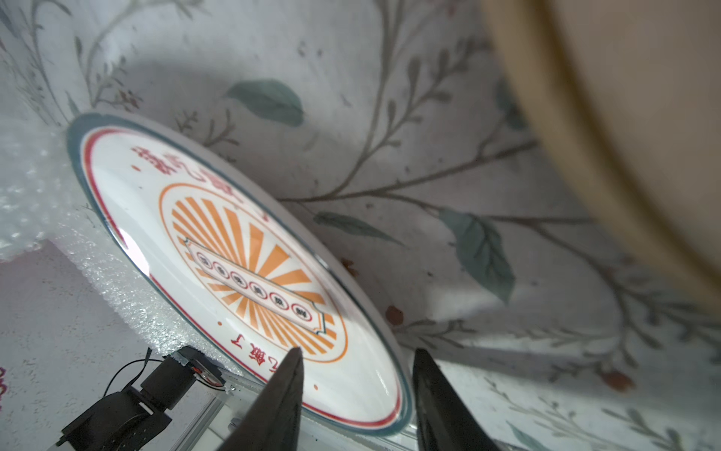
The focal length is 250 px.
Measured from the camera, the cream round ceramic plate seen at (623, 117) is 3.9 cm away.
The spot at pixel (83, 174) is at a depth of 11.7 cm.
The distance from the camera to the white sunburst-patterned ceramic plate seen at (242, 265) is 11.9 cm.
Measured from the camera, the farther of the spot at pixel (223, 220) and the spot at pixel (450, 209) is the spot at pixel (223, 220).
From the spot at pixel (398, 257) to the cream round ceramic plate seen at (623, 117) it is 5.4 cm.
